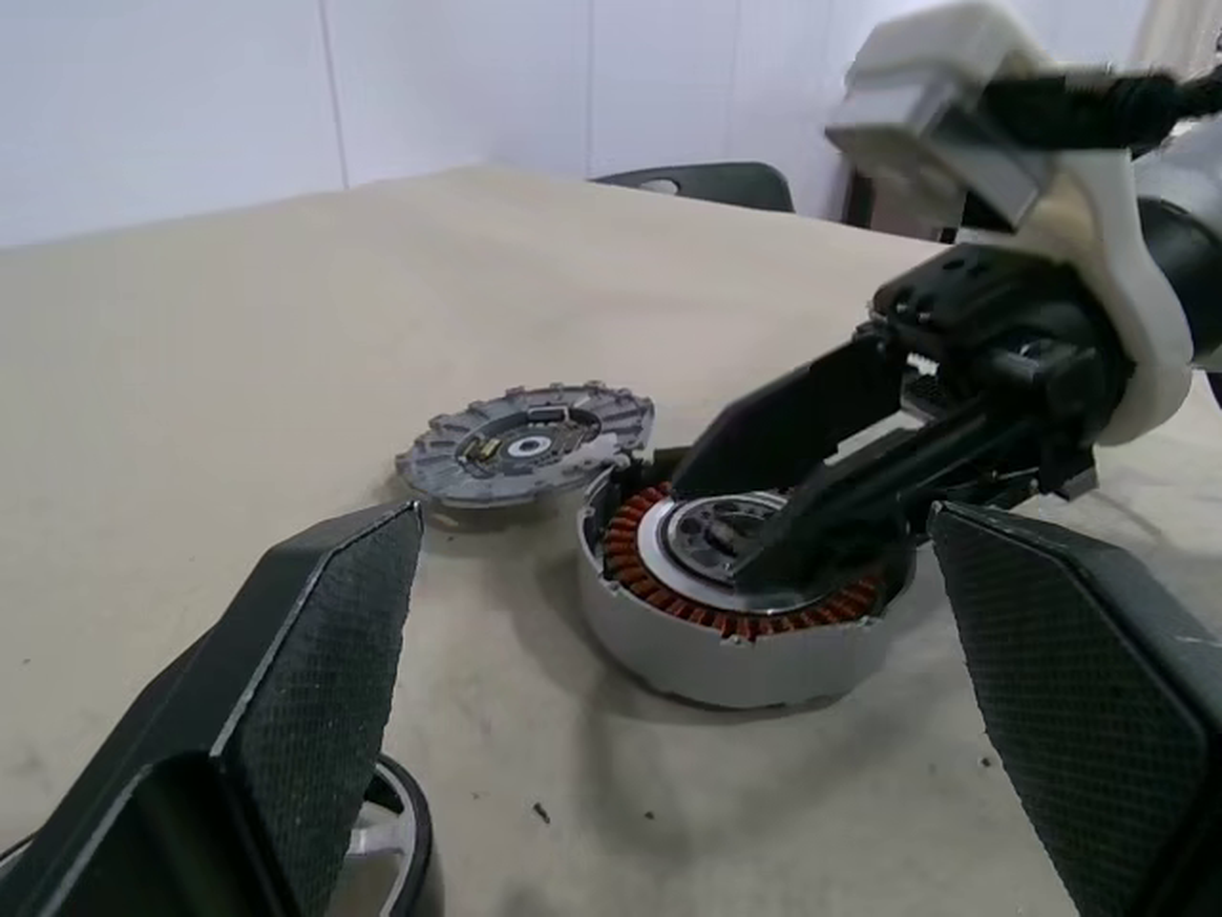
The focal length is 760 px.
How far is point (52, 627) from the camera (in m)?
0.201
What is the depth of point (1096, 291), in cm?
16.2
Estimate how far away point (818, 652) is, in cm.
17.4
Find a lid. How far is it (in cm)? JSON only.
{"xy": [520, 447], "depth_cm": 26.3}
